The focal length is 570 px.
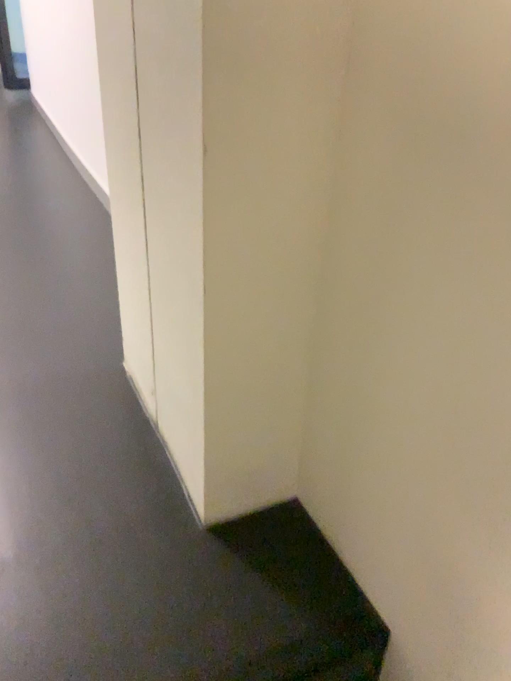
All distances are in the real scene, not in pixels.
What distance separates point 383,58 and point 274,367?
455 millimetres

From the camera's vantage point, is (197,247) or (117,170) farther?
(117,170)

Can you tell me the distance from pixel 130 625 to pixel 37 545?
0.76 feet

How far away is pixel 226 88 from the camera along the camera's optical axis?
2.14 ft

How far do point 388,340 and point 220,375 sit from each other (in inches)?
10.0

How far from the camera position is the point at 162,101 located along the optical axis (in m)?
0.78

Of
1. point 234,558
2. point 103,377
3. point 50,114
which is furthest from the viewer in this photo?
point 50,114

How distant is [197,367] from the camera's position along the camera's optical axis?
0.87m

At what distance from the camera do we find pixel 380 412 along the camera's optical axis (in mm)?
773

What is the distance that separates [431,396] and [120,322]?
3.33 ft

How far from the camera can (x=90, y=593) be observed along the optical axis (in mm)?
898

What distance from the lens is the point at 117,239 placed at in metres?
1.19

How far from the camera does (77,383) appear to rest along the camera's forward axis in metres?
1.38

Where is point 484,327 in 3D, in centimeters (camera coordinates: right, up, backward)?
(23, 1, -58)

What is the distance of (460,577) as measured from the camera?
679 mm

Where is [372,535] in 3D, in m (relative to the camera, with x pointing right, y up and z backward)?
(0.18, -0.30, -0.85)

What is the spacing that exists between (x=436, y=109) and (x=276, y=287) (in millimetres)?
329

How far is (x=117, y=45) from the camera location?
93 cm

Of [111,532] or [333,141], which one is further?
[111,532]

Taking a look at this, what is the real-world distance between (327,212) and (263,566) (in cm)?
59

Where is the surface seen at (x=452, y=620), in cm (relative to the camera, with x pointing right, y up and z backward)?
(25, -36, -71)

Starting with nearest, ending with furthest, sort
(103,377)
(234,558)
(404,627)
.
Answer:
(404,627) < (234,558) < (103,377)

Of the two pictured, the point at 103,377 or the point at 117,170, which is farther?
the point at 103,377
